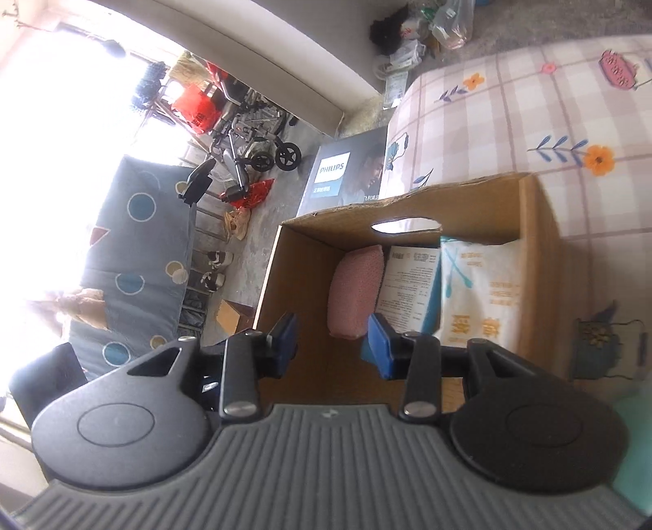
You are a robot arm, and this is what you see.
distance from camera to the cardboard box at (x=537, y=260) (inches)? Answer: Approximately 5.8 inches
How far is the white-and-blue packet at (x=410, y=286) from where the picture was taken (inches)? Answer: Approximately 12.2 inches
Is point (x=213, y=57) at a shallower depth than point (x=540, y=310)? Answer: No
